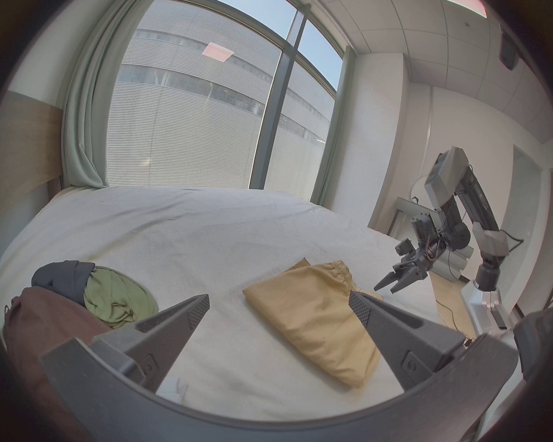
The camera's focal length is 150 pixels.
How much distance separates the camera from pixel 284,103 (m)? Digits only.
1.30
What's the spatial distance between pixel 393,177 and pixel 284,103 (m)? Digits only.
1.96
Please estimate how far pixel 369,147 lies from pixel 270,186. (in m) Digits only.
1.42
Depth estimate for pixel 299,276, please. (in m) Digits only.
0.31
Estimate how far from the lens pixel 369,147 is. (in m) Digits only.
1.64
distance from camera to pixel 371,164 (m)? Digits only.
1.67
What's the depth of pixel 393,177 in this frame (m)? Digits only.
1.95
